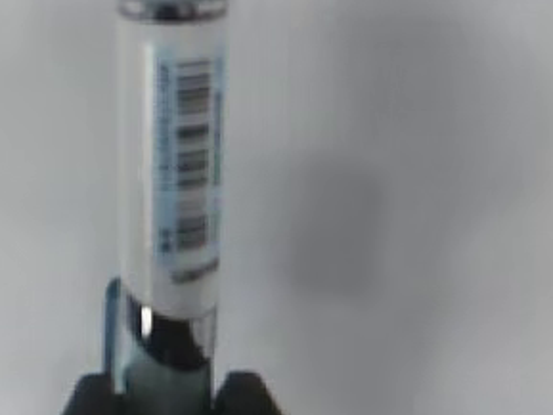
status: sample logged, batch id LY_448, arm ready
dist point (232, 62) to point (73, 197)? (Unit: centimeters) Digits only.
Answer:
3.0
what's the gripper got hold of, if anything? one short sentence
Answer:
it seems to be holding the lower end of a tube-like item with a barcode on it.
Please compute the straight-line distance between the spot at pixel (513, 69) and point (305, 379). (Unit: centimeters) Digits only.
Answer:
5.6
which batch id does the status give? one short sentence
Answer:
the batch id is LY_448.
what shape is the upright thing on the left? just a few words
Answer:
a long, thin cylinder
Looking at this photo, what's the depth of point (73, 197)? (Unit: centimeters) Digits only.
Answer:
13.2
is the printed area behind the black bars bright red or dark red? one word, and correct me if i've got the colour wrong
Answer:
blue
